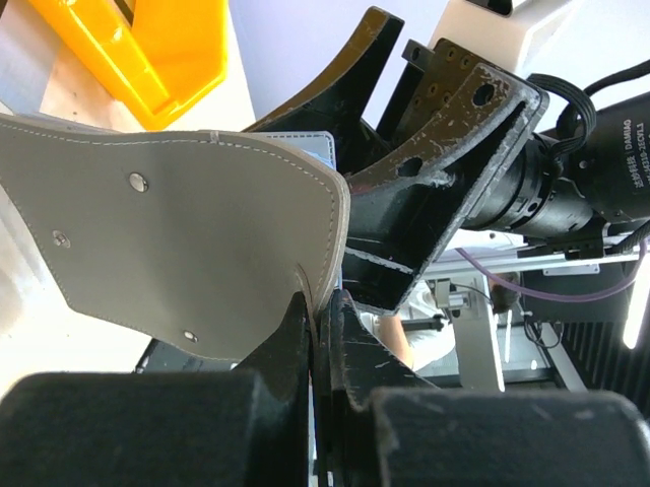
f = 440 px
What's the z-distance of point (586, 341) from the camera? A rough figure will do.
4204 mm.
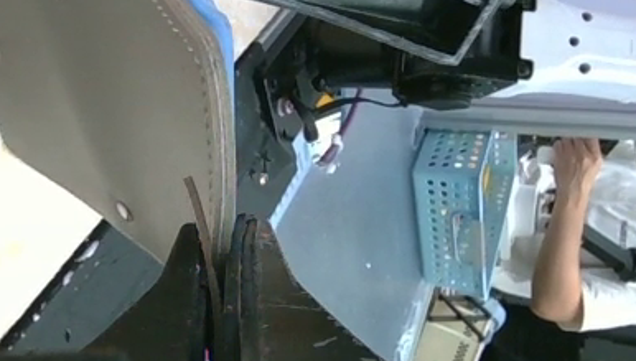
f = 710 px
What's the z-distance of point (218, 66) from the camera? A rough figure will do.
117 mm.
